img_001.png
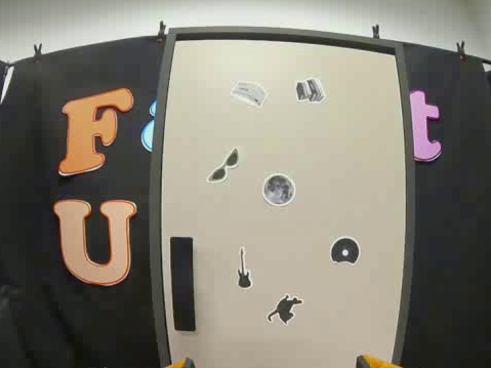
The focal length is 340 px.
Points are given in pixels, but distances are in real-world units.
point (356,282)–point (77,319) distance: 93.8 cm
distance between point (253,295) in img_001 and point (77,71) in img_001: 110.1 cm
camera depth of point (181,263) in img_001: 40.6 cm
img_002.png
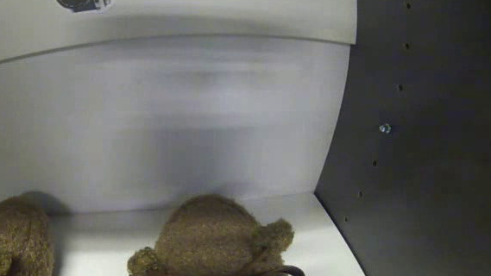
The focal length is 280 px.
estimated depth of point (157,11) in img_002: 14.9 cm
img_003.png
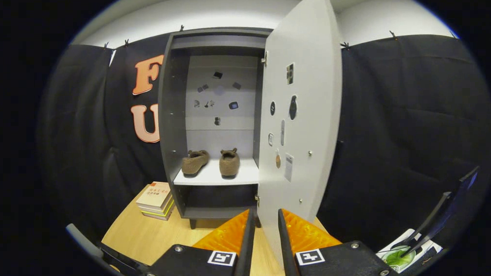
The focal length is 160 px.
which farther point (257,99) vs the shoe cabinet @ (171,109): Point (257,99)
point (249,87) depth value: 75.7 cm
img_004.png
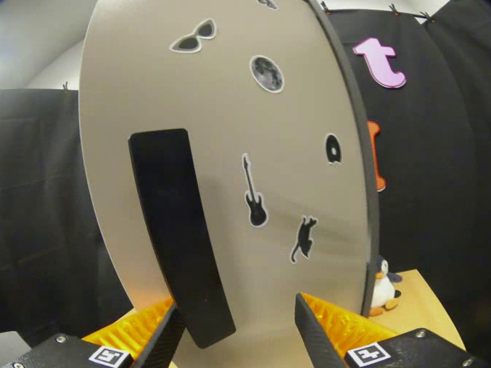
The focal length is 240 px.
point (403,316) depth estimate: 43.1 cm
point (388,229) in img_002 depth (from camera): 16.6 cm
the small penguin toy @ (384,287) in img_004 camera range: 54.7 cm
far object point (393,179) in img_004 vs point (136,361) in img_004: Point (393,179) in img_004
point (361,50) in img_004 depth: 69.3 cm
